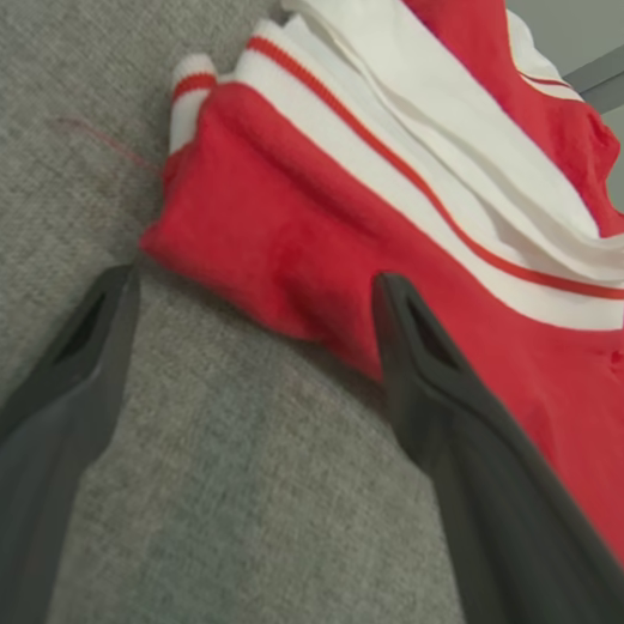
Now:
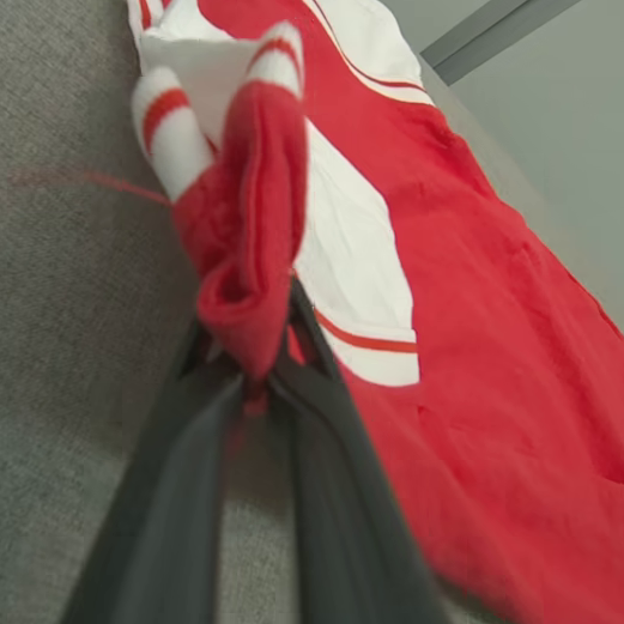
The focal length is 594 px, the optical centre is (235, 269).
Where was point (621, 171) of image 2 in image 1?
out of view
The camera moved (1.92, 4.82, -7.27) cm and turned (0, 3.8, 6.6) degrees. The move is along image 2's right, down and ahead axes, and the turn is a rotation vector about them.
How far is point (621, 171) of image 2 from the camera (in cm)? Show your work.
In image 1: out of view, so can't triangulate
Depth by eye ≈ 79.5 cm
